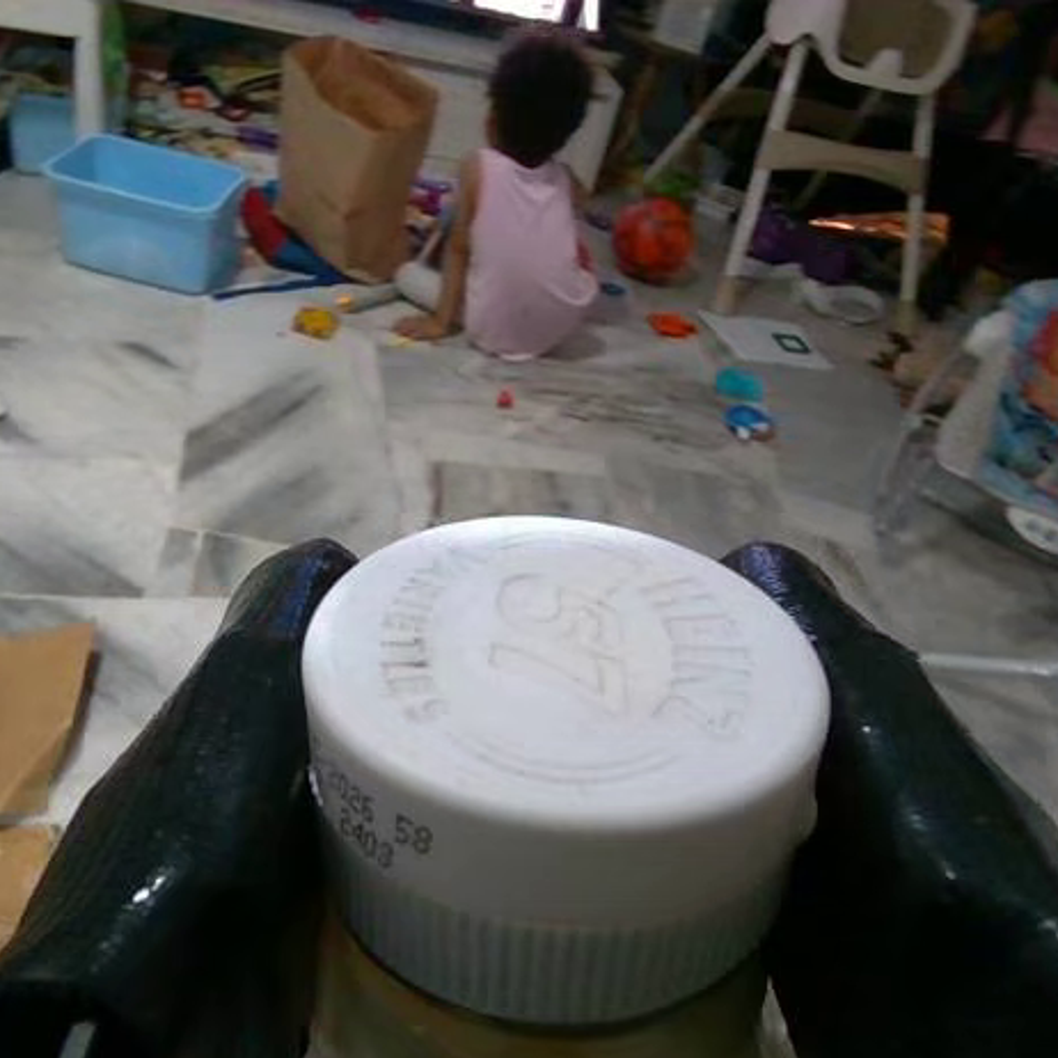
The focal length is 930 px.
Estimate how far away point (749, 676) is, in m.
0.064
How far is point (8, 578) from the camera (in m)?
1.090
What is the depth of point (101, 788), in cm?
6.4
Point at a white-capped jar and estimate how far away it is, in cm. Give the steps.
Location: (564, 743)
Edges: (310, 771), (816, 771)
Span in pixels = 816 - 310 = 506 px
Real span ~ 3.4 cm
Distance from the camera = focal length * real span / span in pixels = 930 * 3.4 / 506 = 6.2 cm
